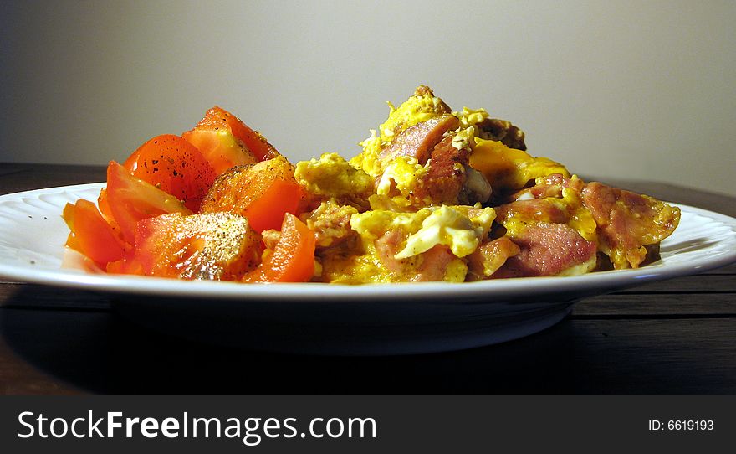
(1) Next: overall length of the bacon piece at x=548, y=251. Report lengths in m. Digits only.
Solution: 0.034
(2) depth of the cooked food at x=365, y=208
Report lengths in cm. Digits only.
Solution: 41.6
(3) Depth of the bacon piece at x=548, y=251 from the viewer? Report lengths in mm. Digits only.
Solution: 387
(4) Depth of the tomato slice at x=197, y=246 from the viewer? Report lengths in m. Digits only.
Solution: 0.380
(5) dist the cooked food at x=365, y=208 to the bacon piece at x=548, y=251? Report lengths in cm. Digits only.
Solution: 6.7
